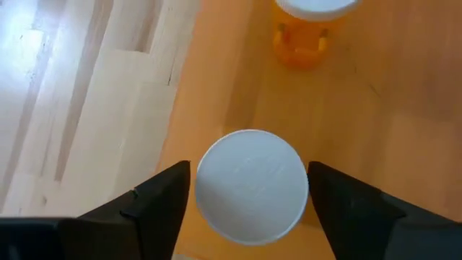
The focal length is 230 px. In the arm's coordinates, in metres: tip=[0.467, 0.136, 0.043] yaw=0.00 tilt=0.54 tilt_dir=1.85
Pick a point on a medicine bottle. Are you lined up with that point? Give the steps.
Medicine bottle: at (251, 185)
Going straight down, the gripper lands at: (254, 172)
Gap right in the image ≈ 0.000 m
Gap up in the image ≈ -0.005 m
Image right, in the arm's axes = (cos(yaw), sin(yaw)) = (cos(0.00), sin(0.00)) = (1.000, 0.000)
Image up, in the arm's axes = (-sin(yaw), cos(yaw)) = (0.000, 1.000)
Move = gap right · image right + gap up · image up = 0.000 · (1.000, 0.000) + (-0.005) · (0.000, 1.000) = (0.000, -0.005) m
Goal = tip + move = (0.467, 0.136) + (0.000, -0.005) = (0.467, 0.131) m
Distance to move = √(0.000² + (-0.005)²) = 0.005 m
Lined up (within 0.02 m)? 0.005 < 0.02, so yes
